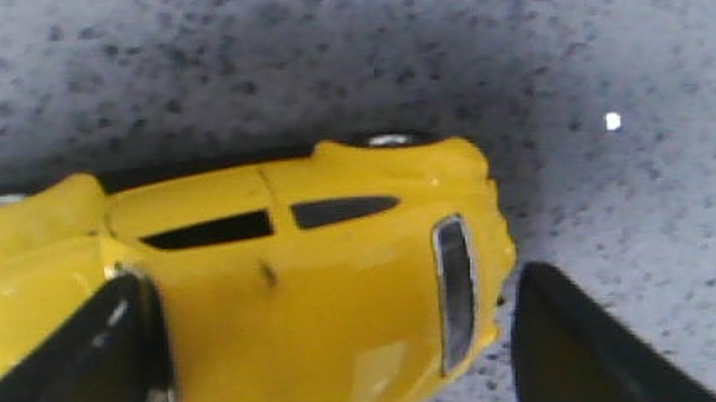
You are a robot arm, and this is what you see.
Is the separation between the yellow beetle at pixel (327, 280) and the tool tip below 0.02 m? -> yes
